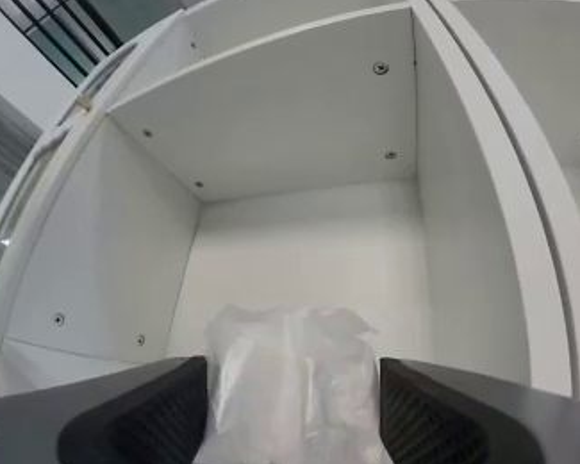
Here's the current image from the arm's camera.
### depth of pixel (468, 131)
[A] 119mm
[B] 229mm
A

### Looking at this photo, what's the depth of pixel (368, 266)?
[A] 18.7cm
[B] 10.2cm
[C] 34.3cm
C

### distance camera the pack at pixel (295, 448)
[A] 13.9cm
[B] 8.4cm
B

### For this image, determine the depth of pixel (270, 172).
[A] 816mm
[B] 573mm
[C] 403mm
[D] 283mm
C

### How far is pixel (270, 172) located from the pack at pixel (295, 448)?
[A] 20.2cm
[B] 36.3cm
B

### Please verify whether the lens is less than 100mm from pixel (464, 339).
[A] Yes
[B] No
B

